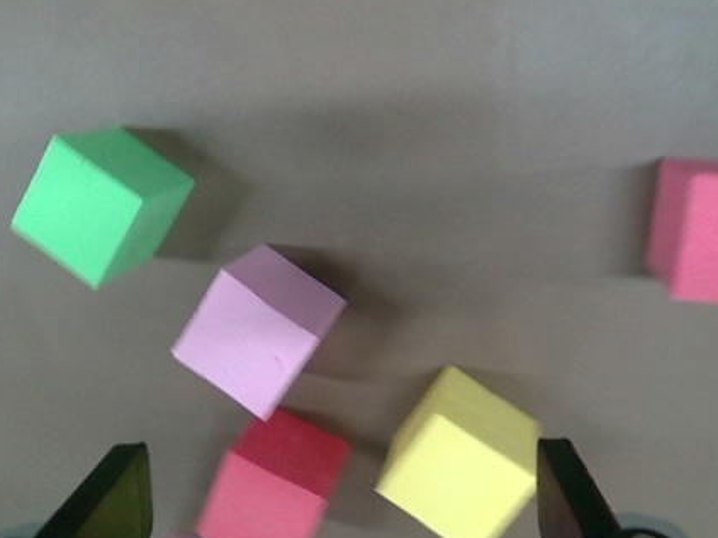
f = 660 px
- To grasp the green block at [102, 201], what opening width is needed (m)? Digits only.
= 0.080
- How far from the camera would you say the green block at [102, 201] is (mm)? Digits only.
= 346
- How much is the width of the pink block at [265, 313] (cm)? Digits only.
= 6.3
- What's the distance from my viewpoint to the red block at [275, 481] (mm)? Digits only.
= 365
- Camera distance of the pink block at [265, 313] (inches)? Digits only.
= 13.6
